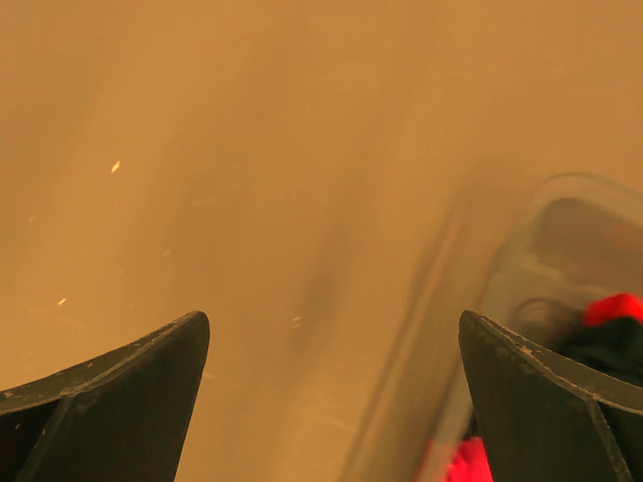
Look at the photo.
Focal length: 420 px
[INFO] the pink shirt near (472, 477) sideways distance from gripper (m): right 0.085
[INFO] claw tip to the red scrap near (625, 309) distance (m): 0.251
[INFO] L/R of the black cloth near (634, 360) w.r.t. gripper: right
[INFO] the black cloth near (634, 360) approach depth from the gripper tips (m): 0.045
